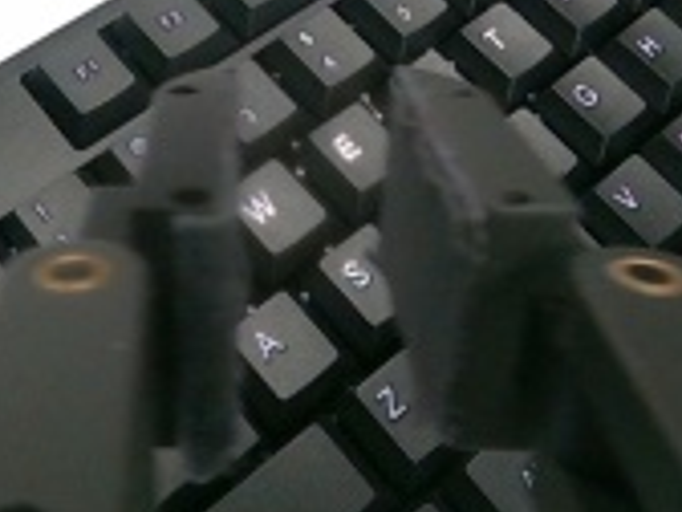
the spot at x=269, y=388 camera distance: 0.134 m
the spot at x=265, y=469 depth from viewpoint: 0.130 m
estimated depth of the spot at x=663, y=34: 0.172 m
